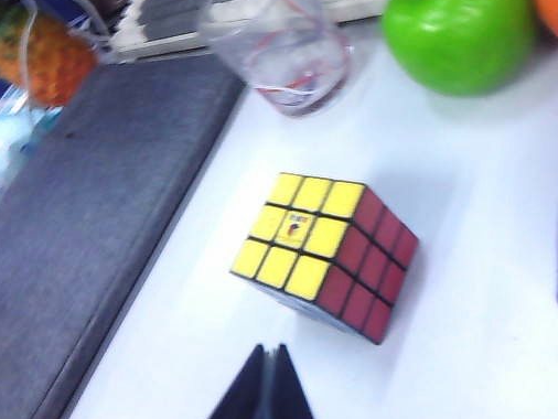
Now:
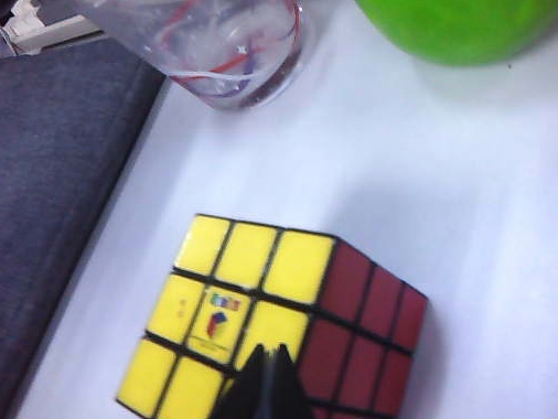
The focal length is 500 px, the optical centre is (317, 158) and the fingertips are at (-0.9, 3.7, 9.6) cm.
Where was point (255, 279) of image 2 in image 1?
[317, 206]
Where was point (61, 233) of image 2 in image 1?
[165, 193]
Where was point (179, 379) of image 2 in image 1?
[270, 258]
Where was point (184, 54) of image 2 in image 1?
[265, 72]
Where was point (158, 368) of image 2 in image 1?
[257, 254]
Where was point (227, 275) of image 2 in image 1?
[300, 204]
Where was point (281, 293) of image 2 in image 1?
[332, 213]
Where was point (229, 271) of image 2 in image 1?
[301, 203]
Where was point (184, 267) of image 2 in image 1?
[273, 201]
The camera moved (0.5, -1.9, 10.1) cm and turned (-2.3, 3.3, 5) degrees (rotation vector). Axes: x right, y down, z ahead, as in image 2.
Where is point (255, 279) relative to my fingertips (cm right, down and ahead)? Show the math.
Same point in image 1: (317, 206)
Lens distortion: small
Without the rotation = (317, 206) rotated by (2.3, -3.3, -5) degrees = (292, 187)
Shift in y = 187 − 279 = -92 px
Pixels from centre = 187 − 158 = 29 px
Depth = (focal length × move down − pixels from centre × move ahead) ÷ shift = (500 × (-1.9) − 29 × 10.1) ÷ (-92) = (-950 − 292.9) ÷ (-92) = -1242.9 ÷ (-92) = 13.5 cm
Right of the camera = (x − centre x) × depth ÷ focal length = (255 − 317) × 13.5 ÷ 500 = -1.7 cm
Down from the camera = (y − centre y) × depth ÷ focal length = (279 − 158) × 13.5 ÷ 500 = 3.3 cm
Offset = (right, down, depth) − fingertips = (-1.7, 3.3, 13.5) − (-0.9, 3.7, 9.6) = (-0.8, -0.4, 3.9) cm
If I closed now, would that point be between the fingertips? no
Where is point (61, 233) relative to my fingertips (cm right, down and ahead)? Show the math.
Same point in image 1: (165, 193)
Lens distortion: small
Without the rotation = (165, 193) rotated by (2.3, -3.3, -5) degrees = (136, 188)
Shift in x = 136 − 61 = 75 px
Pixels from centre = 136 − 317 = -181 px
Depth = (focal length × move right − pixels from centre × move ahead) ÷ shift = (500 × 0.5 − (-181) × 10.1) ÷ 75 = (250 − (-1828.1)) ÷ 75 = 2078.1 ÷ 75 = 27.7 cm
Right of the camera = (x − centre x) × depth ÷ focal length = (61 − 317) × 27.7 ÷ 500 = -14.2 cm
Down from the camera = (y − centre y) × depth ÷ focal length = (233 − 158) × 27.7 ÷ 500 = 4.2 cm
Offset = (right, down, depth) − fingertips = (-14.2, 4.2, 27.7) − (-0.9, 3.7, 9.6) = (-13.3, 0.5, 18.1) cm
If I closed now, would that point be between the fingertips? no
